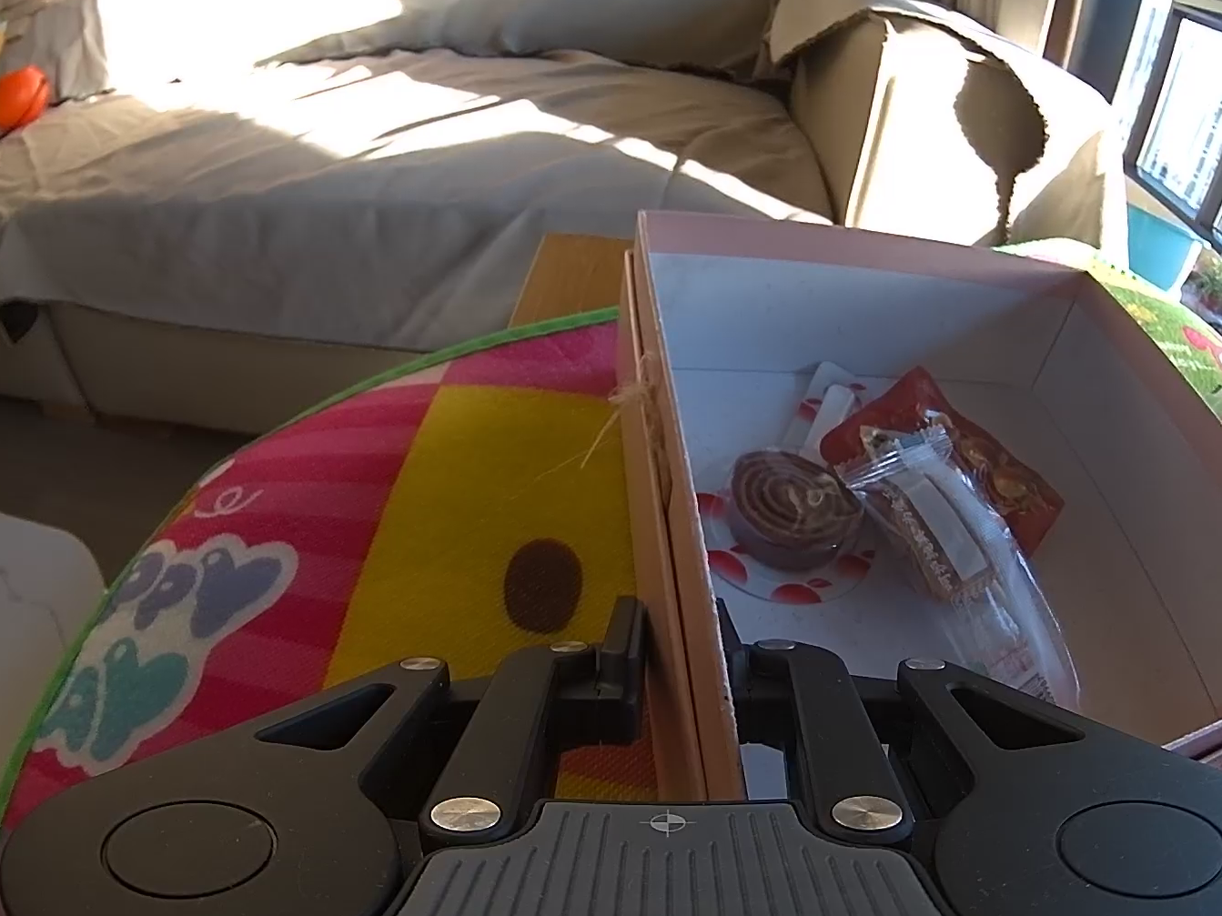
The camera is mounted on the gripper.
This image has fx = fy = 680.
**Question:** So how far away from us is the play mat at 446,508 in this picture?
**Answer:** 20 cm

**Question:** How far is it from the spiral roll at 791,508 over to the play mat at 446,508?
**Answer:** 10 cm

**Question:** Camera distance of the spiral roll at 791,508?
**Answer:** 20 cm

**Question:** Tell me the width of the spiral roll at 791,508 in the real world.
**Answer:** 4 cm

